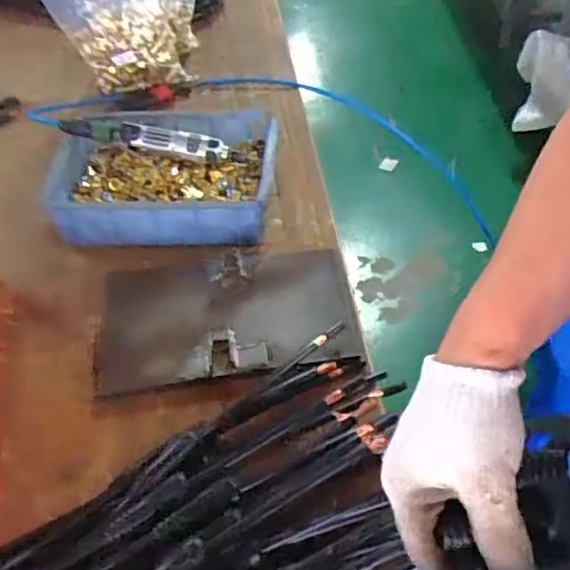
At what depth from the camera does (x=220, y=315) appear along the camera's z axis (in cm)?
72.6

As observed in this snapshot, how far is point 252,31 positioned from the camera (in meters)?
1.254

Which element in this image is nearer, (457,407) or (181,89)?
(457,407)

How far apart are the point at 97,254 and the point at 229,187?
0.201 meters

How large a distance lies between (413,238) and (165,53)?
3.868 ft

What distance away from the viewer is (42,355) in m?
0.713

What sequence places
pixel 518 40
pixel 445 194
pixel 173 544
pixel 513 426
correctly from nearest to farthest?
1. pixel 513 426
2. pixel 173 544
3. pixel 445 194
4. pixel 518 40

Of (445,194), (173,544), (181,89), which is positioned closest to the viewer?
(173,544)

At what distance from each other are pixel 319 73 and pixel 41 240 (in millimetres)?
2263

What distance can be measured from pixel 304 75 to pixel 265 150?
2100 millimetres

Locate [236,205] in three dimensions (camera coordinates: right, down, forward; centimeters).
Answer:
(-6.2, -10.1, 76.4)

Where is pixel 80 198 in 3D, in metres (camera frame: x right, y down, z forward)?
(-0.281, -0.119, 0.823)

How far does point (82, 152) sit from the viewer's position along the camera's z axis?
0.877 meters

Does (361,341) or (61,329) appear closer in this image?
(361,341)

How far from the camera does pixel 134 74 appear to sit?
1.006 meters

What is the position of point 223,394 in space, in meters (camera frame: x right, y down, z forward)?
(-0.066, 0.119, 0.650)

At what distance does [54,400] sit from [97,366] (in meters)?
0.059

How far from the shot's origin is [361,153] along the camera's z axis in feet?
6.810

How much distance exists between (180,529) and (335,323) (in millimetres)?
281

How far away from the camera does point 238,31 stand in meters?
1.234

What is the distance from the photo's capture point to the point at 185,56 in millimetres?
1135

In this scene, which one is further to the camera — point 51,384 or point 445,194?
point 445,194

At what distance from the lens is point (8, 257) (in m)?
0.802
